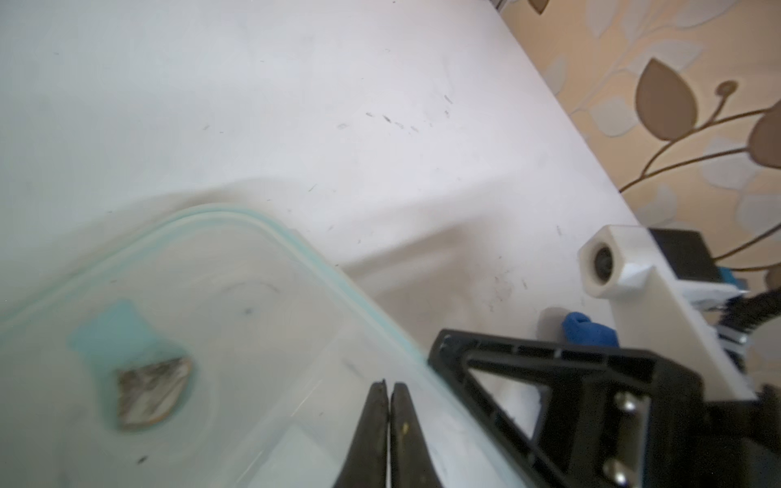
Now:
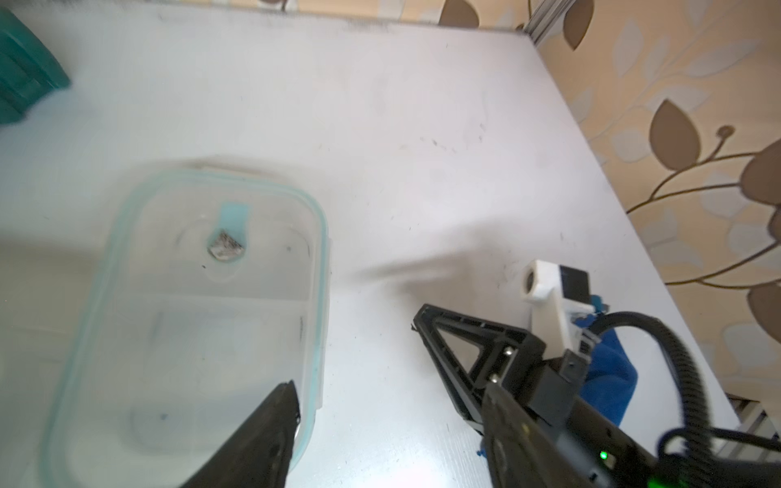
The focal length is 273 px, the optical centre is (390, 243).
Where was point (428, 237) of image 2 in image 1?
[389, 251]
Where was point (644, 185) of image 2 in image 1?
[634, 161]
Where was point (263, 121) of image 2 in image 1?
[103, 90]
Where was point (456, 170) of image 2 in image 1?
[420, 154]
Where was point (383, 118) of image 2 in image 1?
[312, 88]
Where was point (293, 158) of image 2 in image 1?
[159, 147]
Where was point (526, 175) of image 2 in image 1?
[508, 156]
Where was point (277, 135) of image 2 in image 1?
[128, 112]
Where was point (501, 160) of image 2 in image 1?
[476, 139]
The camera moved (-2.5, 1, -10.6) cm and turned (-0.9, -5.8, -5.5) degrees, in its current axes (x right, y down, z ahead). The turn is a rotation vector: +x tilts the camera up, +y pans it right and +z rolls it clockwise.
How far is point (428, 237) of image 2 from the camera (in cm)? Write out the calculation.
Same point in image 1: (389, 251)
Lens distortion: small
Corrected for the turn = (389, 251) rotated by (0.9, 5.8, 5.5) degrees = (416, 248)
Parallax in x = 416 - 428 = -12 px
Pixels from centre = 416 - 390 = 26 px
Depth = (focal length * move right - pixels from centre * move ahead) / parallax = (273 * (-2.5) - 26 * (-10.6)) / (-12) = (-682.5 - (-275.6)) / (-12) = -406.9 / (-12) = 33.9 cm
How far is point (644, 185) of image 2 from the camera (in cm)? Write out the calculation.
Same point in image 1: (634, 161)
Lens distortion: small
Corrected for the turn = (634, 161) rotated by (0.9, 5.8, 5.5) degrees = (698, 175)
Parallax in x = 698 - 644 = 54 px
Pixels from centre = 698 - 390 = 308 px
Depth = (focal length * move right - pixels from centre * move ahead) / parallax = (273 * (-2.5) - 308 * (-10.6)) / 54 = (-682.5 - (-3264.8)) / 54 = 2582.3 / 54 = 47.8 cm
